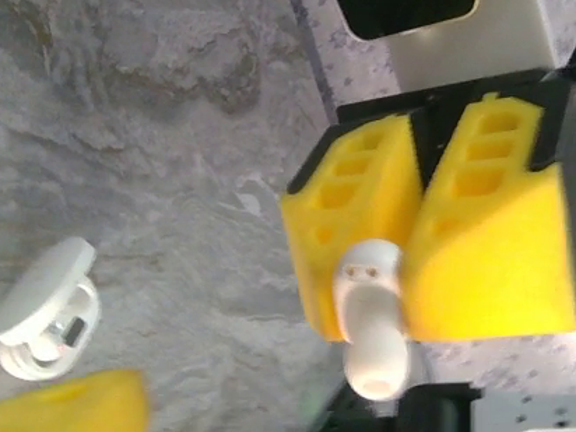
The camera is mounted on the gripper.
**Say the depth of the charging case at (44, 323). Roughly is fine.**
Somewhere near 24 cm.

